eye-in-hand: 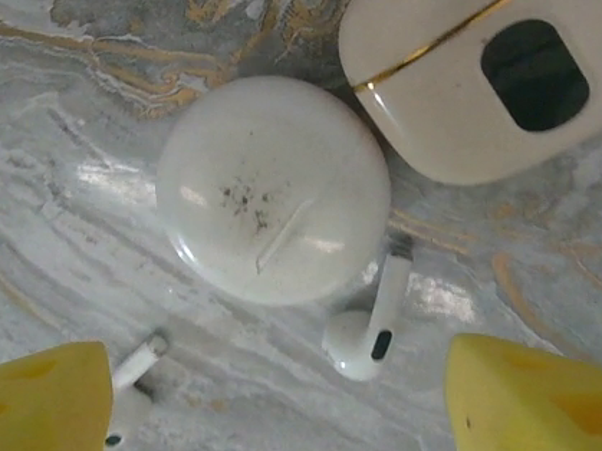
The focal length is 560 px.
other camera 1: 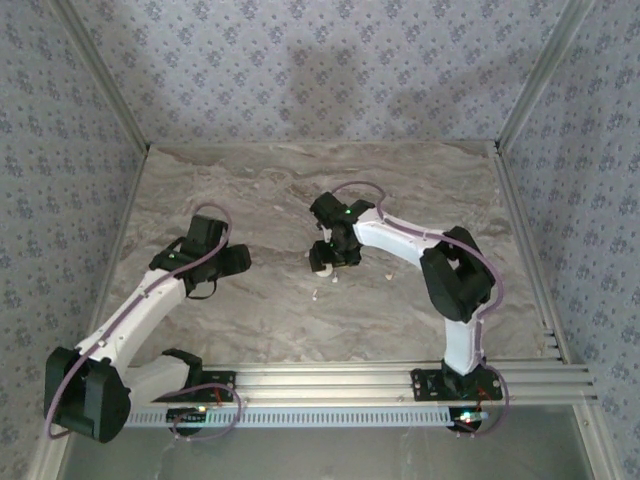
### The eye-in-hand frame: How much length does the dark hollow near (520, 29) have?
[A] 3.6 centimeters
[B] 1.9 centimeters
B

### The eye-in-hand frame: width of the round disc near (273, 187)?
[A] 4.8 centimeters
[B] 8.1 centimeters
A

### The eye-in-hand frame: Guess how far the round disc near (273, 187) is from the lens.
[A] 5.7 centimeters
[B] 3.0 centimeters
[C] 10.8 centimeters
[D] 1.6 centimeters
C

